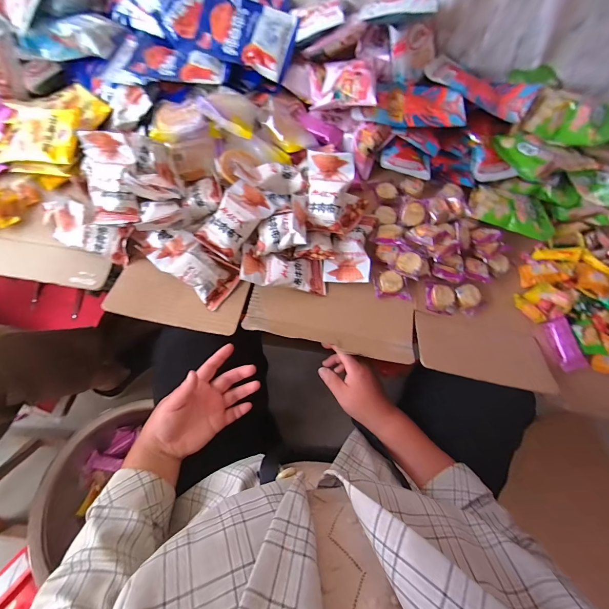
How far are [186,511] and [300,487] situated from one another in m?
0.219

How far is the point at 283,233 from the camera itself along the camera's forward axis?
1.608 ft

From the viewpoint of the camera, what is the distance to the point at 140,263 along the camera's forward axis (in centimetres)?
52.6

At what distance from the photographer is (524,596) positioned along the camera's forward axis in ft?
0.744

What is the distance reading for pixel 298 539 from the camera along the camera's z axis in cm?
23.3

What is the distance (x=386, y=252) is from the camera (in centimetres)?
53.4

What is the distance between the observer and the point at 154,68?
1.747 ft

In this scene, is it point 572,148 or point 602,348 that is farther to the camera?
point 572,148

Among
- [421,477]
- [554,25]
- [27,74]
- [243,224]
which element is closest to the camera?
[421,477]

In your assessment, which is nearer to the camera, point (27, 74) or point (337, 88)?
point (337, 88)

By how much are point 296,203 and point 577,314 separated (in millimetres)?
525

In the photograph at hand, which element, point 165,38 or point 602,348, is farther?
point 165,38

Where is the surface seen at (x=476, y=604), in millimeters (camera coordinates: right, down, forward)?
(106, 185, 186)

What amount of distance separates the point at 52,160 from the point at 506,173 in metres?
0.818

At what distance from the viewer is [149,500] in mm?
361

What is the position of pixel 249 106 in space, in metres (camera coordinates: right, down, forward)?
(-0.094, -0.340, 0.519)

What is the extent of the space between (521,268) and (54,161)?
0.861m

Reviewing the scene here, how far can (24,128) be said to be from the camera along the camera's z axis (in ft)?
1.783

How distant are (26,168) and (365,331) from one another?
2.265 ft

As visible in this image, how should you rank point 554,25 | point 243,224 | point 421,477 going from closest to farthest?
point 421,477 → point 243,224 → point 554,25

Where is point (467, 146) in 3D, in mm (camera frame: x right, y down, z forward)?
(312, -303, 578)

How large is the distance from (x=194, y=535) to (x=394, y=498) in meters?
0.181

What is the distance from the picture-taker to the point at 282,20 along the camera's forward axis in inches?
21.48
